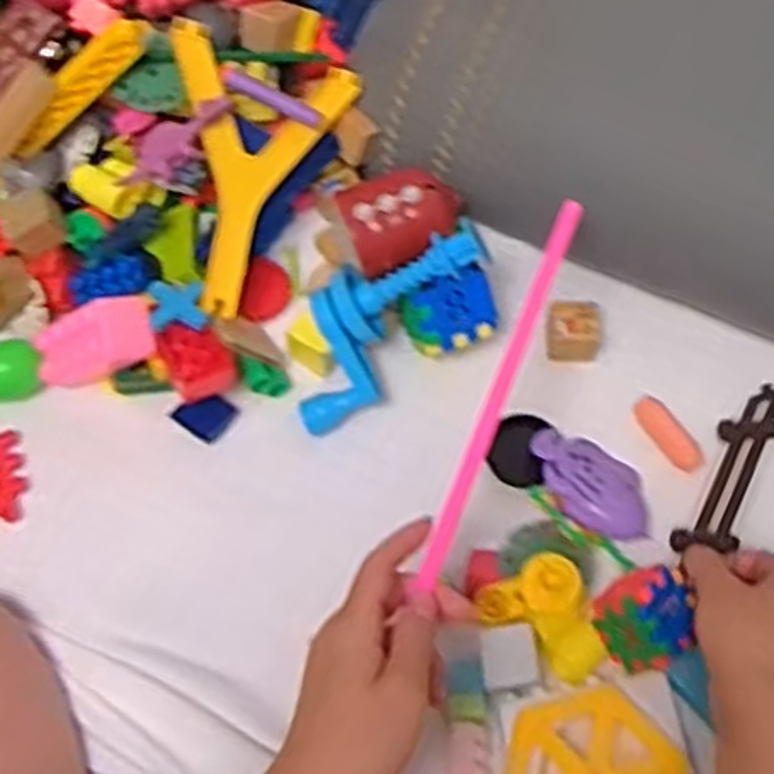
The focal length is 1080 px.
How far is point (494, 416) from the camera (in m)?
0.57
